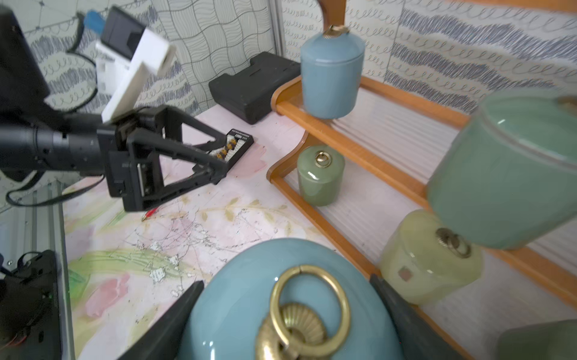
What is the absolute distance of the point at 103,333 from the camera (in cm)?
29.4

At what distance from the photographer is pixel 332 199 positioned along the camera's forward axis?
0.342 metres

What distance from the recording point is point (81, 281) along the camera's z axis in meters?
0.342

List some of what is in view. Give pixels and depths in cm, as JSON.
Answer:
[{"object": "cream canister", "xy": [431, 259], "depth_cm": 20.4}, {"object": "black case", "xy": [253, 83], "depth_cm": 54.3}, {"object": "light blue canister", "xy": [231, 312], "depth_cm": 6.4}]

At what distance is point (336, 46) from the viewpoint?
0.731 ft

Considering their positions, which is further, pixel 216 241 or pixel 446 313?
pixel 216 241

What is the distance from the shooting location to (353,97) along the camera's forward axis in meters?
0.260

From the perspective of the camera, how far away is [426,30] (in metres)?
0.384

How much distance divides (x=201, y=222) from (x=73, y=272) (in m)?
0.226

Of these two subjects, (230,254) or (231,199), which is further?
(231,199)

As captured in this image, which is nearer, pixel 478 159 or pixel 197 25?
pixel 478 159

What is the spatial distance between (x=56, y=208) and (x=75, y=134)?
0.424 m

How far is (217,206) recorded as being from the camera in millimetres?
404

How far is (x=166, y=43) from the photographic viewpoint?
175 millimetres

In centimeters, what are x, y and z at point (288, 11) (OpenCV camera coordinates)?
(1.0, -46.5, 61.1)

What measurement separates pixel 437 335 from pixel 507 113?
0.441 ft

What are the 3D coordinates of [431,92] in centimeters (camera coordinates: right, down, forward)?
(31.4, -16.7, 43.4)

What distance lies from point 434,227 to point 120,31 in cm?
34.3
